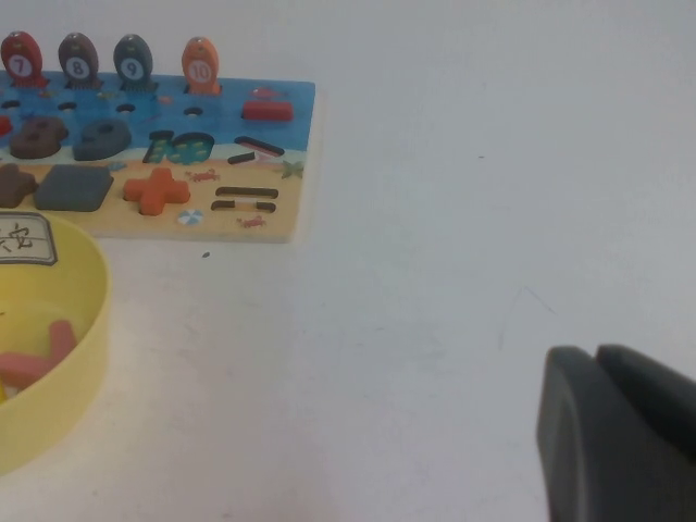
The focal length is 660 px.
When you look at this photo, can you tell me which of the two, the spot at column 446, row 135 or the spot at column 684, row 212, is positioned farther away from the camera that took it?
the spot at column 446, row 135
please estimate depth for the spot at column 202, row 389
27.5 cm
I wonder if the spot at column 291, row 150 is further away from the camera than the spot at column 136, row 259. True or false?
true
